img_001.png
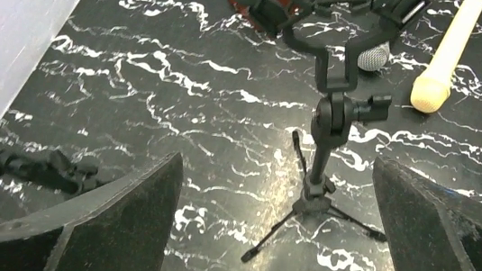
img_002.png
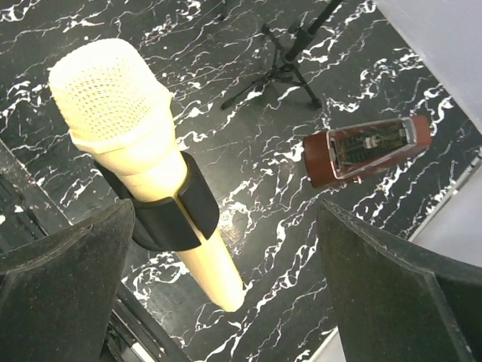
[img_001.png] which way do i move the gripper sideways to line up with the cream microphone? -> right
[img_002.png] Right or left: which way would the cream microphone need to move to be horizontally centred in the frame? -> right
